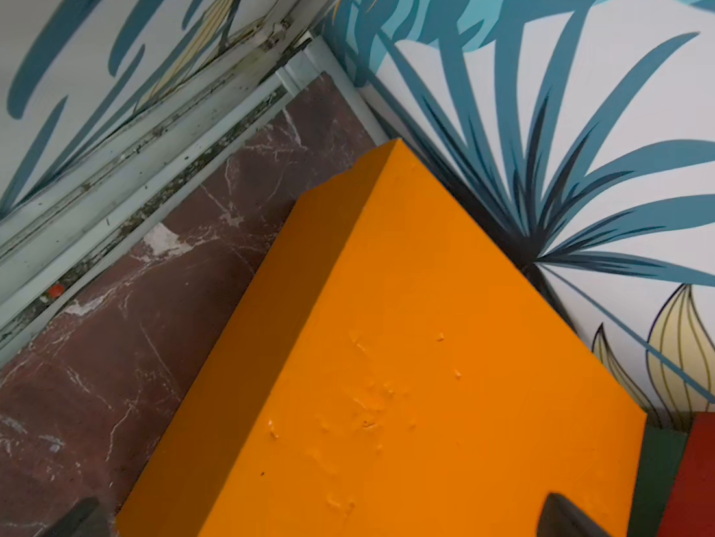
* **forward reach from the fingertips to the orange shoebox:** 5 inches.
